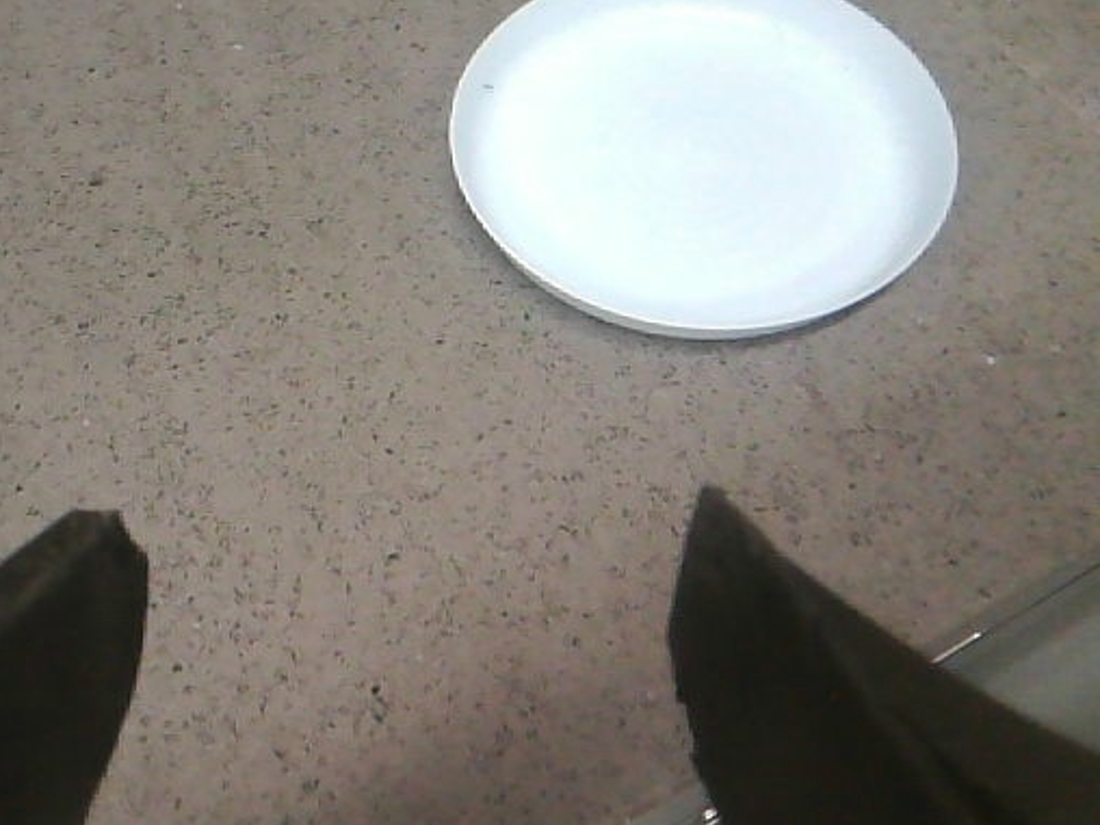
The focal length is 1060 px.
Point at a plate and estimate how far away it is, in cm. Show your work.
Position in the image: (702, 148)
Endpoints: (451, 149), (956, 149)
Size in pixels = 956 - 451 = 505 px
Real size ≈ 18.1 cm
Depth = focal length · real size / size in pixels = 1060 · 18.1 / 505 = 38.0 cm
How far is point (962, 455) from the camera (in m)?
0.341
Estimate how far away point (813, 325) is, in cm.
37.1
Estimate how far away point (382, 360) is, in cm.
37.3
